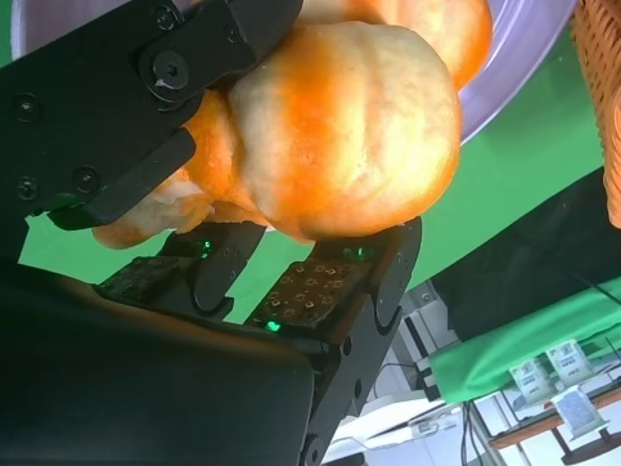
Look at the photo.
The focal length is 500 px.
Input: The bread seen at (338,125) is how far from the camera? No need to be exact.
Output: Approximately 10 cm
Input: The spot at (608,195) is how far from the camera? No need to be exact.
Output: Approximately 21 cm
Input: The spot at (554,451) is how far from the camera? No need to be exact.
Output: Approximately 169 cm
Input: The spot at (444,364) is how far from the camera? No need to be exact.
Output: Approximately 74 cm
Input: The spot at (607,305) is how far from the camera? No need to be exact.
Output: Approximately 65 cm
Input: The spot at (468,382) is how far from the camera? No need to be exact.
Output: Approximately 72 cm
